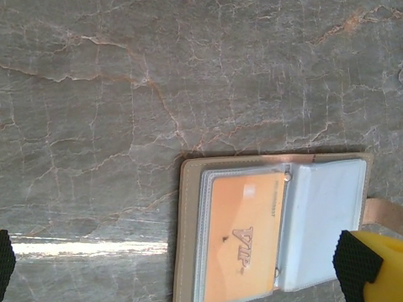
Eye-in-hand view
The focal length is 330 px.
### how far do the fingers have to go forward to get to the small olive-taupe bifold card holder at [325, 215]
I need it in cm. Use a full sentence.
In the gripper's forward direction, the gap from the tips to the small olive-taupe bifold card holder at [325, 215] measures 11.5 cm.

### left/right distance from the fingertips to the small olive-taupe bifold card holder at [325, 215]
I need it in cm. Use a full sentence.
I need to move sideways to line up with the small olive-taupe bifold card holder at [325, 215], and the move is 10.8 cm to the right.

